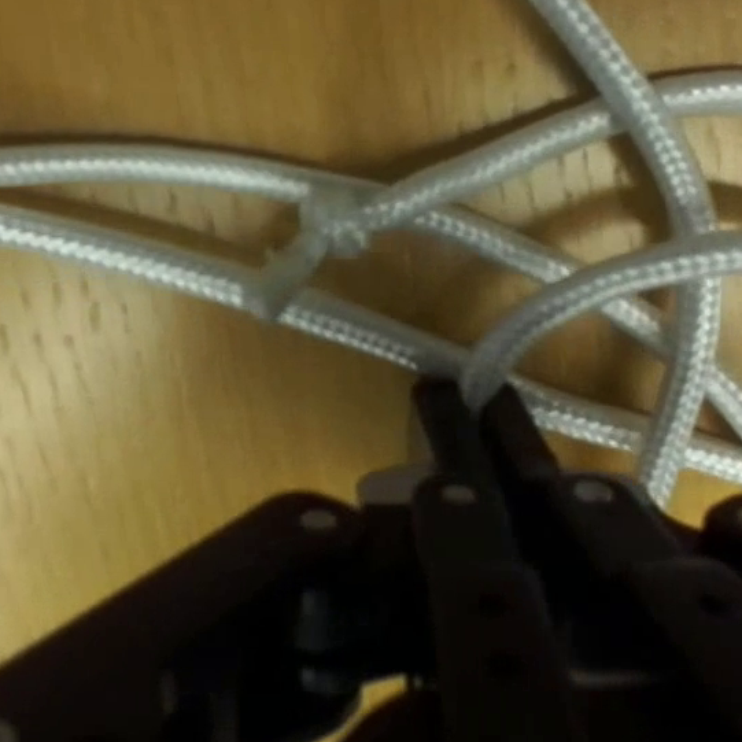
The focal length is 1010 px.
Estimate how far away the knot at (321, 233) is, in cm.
16.3
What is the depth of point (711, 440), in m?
0.176
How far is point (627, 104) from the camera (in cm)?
15.5
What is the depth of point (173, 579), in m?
0.109
